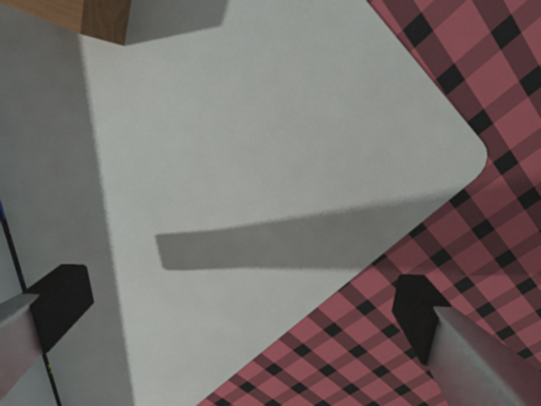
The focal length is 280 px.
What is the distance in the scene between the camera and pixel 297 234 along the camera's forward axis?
0.117 meters

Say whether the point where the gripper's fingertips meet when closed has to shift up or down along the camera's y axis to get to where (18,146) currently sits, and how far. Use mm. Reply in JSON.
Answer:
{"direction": "up", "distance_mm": 51}

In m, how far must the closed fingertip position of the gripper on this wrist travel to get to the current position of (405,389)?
0.120

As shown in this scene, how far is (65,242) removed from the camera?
118 mm

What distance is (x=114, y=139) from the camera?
10.2 centimetres

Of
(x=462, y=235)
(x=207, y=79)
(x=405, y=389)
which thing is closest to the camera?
(x=207, y=79)

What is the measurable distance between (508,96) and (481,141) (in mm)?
16

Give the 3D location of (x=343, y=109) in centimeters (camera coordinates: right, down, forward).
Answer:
(2.5, -3.2, 9.8)

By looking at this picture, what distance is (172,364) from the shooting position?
0.476 ft

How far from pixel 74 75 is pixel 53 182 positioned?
0.041 meters

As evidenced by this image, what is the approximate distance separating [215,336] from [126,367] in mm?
52

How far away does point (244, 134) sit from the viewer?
0.101 meters

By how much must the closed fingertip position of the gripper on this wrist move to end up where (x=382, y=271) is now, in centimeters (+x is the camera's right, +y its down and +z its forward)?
(5.9, -0.1, 2.3)

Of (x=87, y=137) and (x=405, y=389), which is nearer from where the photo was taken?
(x=87, y=137)

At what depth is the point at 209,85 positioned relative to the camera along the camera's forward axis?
95 mm

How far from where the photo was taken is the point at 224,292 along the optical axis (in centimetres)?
12.8

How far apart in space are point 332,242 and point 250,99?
0.064m

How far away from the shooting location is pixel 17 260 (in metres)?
0.121

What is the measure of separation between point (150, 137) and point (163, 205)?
0.086 ft

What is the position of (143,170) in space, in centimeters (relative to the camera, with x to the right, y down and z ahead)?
(-4.8, -1.2, 10.7)

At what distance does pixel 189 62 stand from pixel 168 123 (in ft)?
0.070

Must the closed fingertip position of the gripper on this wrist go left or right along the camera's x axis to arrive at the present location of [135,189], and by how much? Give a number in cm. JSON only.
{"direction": "left", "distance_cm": 4.2}

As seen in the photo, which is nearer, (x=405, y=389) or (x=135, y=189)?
(x=135, y=189)

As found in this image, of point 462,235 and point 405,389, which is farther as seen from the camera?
point 405,389

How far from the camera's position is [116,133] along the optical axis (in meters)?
0.101

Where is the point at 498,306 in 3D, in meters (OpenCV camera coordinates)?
(0.105, 0.048, 0.131)

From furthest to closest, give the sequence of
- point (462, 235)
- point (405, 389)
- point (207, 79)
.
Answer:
1. point (405, 389)
2. point (462, 235)
3. point (207, 79)
